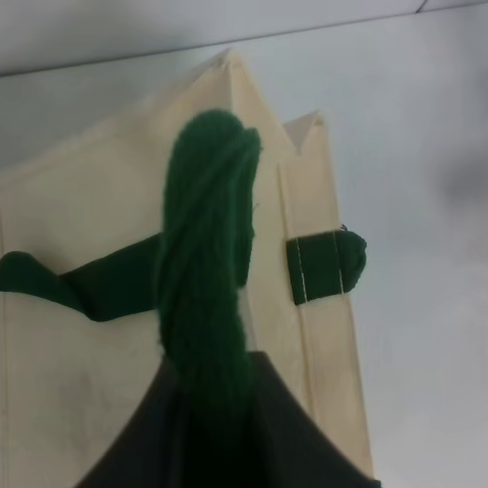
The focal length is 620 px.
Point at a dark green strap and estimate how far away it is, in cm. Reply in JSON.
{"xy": [326, 261], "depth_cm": 48.0}
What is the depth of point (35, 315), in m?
0.460
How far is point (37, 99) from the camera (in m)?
0.505
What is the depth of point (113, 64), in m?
0.517
